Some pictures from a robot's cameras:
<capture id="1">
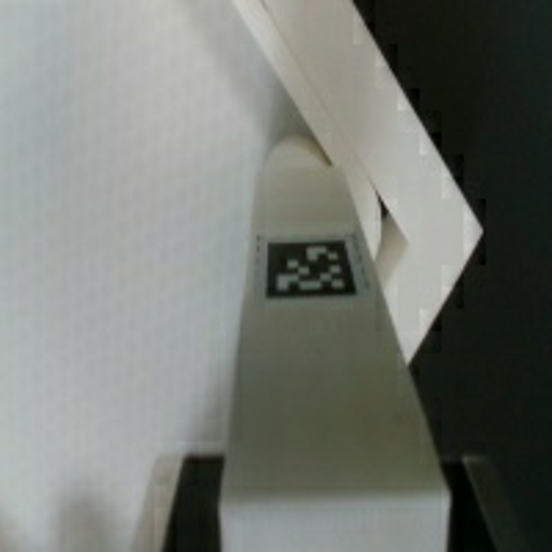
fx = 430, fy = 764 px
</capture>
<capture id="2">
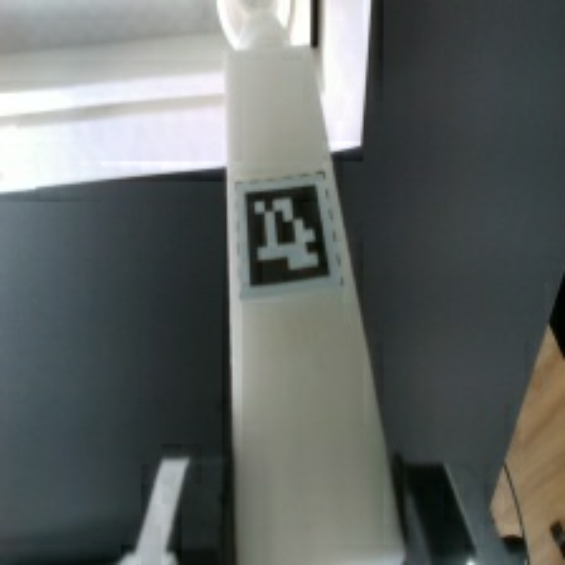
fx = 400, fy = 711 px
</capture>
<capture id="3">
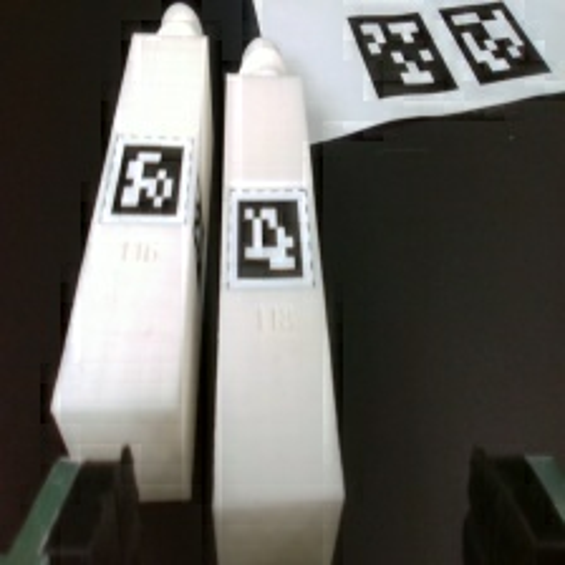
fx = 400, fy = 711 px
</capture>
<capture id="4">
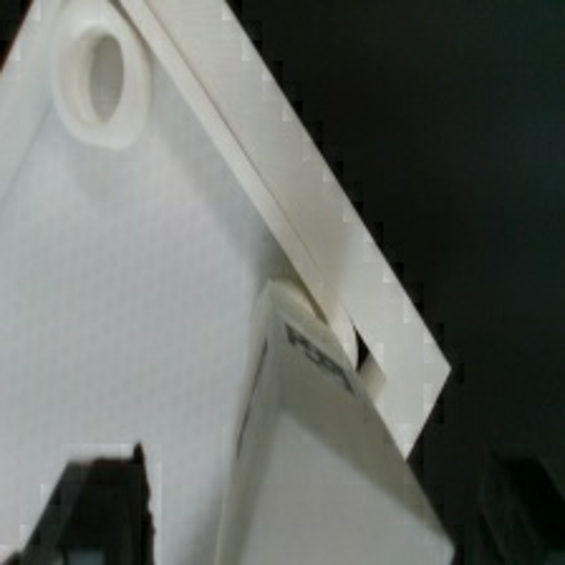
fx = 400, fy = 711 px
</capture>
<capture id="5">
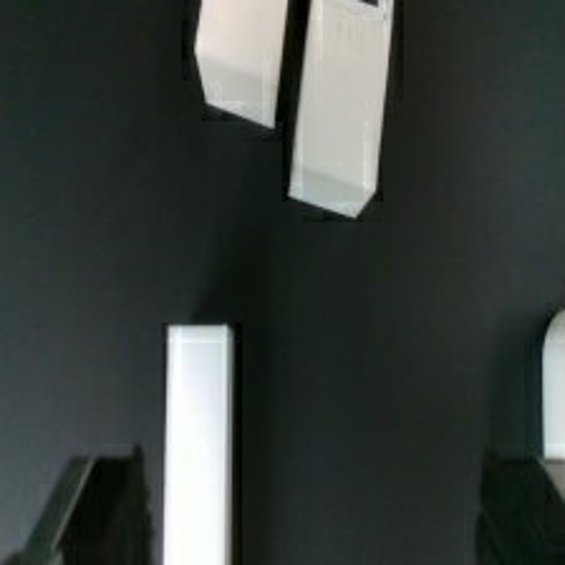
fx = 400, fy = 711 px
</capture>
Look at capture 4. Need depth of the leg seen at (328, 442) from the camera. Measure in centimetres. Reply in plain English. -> The leg seen at (328, 442) sits about 6.1 cm away.
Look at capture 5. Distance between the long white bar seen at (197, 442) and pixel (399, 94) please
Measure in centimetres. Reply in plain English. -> 12.2 cm or so.
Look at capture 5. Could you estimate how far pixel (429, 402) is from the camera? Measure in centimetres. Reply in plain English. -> About 17.4 cm.
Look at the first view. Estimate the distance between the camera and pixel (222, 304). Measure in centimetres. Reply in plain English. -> 19.0 cm.
